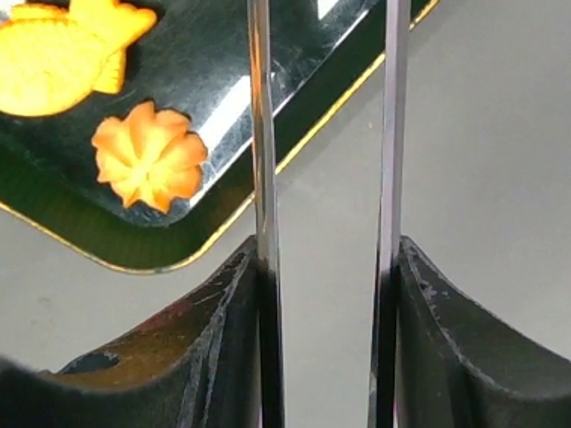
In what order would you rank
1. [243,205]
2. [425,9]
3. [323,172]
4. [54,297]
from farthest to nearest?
1. [54,297]
2. [323,172]
3. [243,205]
4. [425,9]

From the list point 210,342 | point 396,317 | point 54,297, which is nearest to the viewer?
point 210,342

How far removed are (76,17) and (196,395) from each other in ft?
0.530

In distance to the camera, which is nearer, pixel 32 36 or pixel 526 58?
pixel 32 36

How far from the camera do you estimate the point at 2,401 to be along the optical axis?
3.9cm

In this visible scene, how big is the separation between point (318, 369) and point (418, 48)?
16.9 centimetres

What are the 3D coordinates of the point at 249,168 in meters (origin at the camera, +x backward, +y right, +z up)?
(-0.234, -0.014, 0.018)

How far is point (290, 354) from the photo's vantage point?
0.300m

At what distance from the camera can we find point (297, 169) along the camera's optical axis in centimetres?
24.9

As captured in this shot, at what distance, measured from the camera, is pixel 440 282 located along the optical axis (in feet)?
0.356

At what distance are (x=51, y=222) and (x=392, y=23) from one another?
147 mm

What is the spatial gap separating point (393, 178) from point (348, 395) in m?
0.131

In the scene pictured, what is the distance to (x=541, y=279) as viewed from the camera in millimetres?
287

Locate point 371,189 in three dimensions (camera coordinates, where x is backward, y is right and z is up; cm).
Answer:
(-25.6, 3.8, 1.1)

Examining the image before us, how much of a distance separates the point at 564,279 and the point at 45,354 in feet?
0.831

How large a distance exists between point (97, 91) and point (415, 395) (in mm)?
154

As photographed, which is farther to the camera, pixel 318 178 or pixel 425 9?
pixel 318 178

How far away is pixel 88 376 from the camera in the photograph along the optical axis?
0.070 meters

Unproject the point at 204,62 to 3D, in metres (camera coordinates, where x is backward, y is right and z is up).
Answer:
(-0.220, -0.030, 0.056)

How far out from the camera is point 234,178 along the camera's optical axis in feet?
0.781

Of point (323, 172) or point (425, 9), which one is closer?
point (425, 9)

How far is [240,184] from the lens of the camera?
0.234 metres

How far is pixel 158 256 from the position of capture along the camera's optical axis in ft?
0.800
